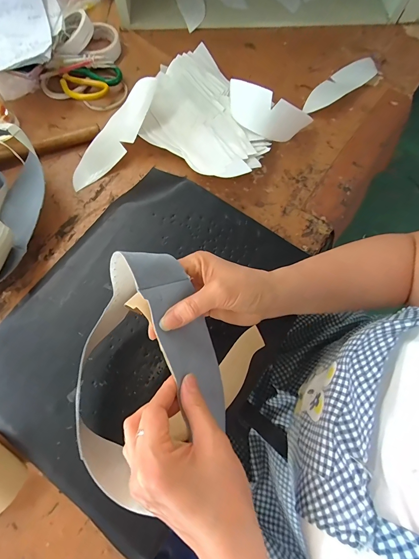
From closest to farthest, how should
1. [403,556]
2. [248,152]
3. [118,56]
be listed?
[403,556] < [248,152] < [118,56]

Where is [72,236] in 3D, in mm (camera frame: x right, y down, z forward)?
(-213, -67, 435)

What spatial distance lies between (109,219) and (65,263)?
9.0 cm

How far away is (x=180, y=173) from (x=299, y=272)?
0.282m

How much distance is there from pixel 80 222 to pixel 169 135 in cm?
20.7

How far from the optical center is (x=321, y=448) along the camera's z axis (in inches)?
9.89

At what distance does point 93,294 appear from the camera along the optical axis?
38.6 cm

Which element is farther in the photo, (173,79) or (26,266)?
(173,79)

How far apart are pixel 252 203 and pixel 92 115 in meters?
0.339

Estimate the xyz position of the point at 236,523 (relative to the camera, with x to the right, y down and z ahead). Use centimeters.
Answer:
(1.8, 16.4, 20.1)

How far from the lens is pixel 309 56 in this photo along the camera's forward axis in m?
0.589

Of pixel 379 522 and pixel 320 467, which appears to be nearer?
pixel 379 522

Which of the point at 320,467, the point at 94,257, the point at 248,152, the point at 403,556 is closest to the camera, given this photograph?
the point at 403,556

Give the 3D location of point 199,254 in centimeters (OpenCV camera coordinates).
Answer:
(-1.1, -2.6, 29.5)

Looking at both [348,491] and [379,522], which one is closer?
[379,522]

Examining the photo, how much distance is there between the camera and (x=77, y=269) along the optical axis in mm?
396

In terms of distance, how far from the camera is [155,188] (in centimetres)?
45.9

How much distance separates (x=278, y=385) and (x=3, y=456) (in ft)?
1.149

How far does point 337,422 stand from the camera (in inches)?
9.79

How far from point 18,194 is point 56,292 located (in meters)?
0.152

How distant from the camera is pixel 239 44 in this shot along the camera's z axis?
591 millimetres

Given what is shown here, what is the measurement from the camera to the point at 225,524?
19.6cm

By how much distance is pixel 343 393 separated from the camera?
10.37 inches
